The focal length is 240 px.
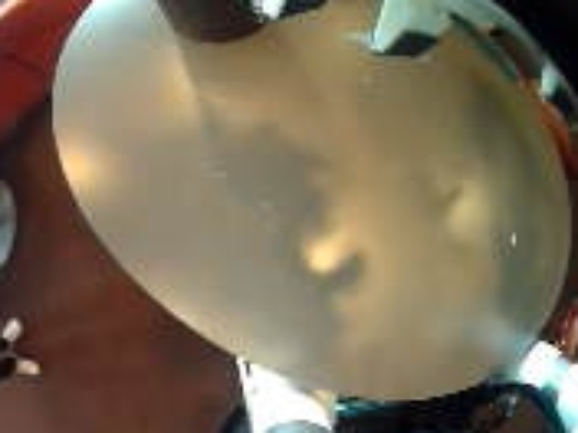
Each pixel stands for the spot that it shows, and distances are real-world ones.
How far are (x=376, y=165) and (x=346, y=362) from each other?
0.212m

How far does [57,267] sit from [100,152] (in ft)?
3.870

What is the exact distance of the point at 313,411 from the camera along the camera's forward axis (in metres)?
0.207

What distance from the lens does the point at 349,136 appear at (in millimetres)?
280

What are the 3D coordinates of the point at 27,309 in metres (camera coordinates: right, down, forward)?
(-1.465, 0.373, 0.825)

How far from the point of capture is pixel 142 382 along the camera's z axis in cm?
85.3

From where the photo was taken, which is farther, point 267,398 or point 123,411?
point 123,411

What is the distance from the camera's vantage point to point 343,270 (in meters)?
0.258

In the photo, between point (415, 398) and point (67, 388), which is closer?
point (415, 398)

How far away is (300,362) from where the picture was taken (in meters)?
0.238

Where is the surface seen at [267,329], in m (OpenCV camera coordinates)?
(-0.018, 0.115, 0.239)

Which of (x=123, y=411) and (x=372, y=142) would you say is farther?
(x=123, y=411)

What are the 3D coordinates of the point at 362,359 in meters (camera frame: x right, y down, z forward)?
(0.091, 0.147, 0.247)

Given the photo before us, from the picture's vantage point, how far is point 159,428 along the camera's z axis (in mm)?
813

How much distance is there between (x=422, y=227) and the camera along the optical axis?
275 mm

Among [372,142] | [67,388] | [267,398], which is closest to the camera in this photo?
[267,398]

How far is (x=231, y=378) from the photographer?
931 millimetres

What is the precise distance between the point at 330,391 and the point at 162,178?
0.993 ft

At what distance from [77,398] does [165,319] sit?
84.1 centimetres

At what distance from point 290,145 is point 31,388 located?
1975 mm

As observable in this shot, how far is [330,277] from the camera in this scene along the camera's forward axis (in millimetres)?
255

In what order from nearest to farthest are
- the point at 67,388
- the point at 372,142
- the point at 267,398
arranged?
the point at 267,398 < the point at 372,142 < the point at 67,388

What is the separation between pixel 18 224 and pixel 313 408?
1.701 metres
